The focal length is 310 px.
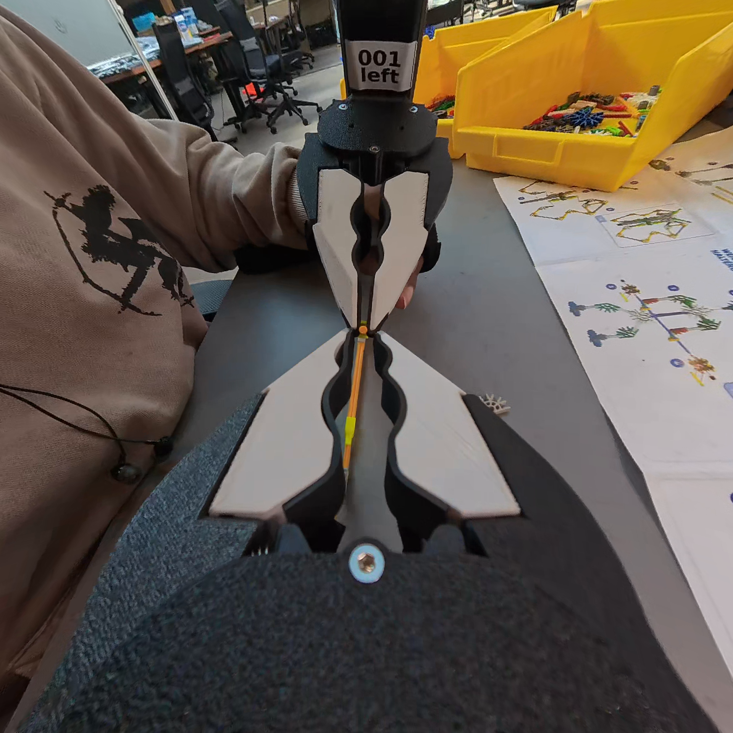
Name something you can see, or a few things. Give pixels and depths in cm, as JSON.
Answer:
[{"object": "tan sleeve", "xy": [222, 198], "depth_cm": 32.6}, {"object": "yellow-green clip", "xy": [349, 426], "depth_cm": 19.8}]

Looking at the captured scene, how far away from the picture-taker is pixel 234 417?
0.087 meters

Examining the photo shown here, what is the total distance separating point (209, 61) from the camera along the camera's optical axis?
358.2 cm

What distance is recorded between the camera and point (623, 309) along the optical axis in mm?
227

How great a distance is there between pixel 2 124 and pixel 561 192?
0.481 meters

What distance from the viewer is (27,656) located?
0.594ft

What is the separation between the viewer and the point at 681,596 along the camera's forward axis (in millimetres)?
130

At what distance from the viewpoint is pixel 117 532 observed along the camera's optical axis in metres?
0.203

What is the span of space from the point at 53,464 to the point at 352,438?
0.173m

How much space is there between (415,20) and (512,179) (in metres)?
0.281

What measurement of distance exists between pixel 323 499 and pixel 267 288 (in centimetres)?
31.9

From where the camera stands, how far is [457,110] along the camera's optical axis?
1.230 feet

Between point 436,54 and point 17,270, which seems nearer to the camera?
point 17,270

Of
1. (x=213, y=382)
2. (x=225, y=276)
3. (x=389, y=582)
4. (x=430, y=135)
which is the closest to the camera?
(x=389, y=582)

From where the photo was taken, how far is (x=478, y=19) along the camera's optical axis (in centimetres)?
419.2

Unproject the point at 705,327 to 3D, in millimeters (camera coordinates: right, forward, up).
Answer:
(225, 205, 26)

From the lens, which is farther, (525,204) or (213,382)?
(525,204)

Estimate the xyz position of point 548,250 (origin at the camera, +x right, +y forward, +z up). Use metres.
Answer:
(0.169, 0.285, 0.108)
